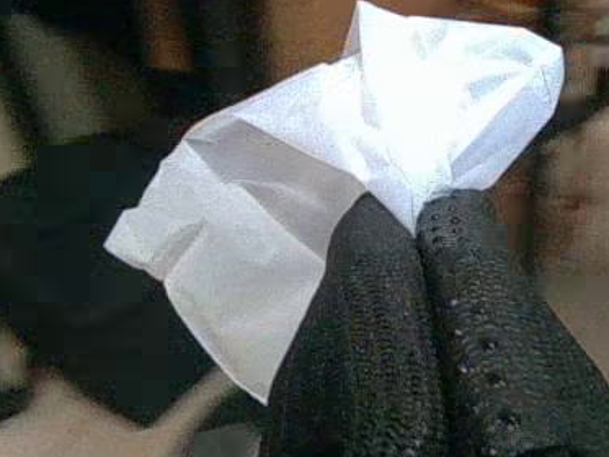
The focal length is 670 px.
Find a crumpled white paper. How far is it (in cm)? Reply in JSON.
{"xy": [351, 155], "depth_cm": 9.9}
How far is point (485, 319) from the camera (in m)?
0.07
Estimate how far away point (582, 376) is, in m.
0.06
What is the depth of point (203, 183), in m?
0.12
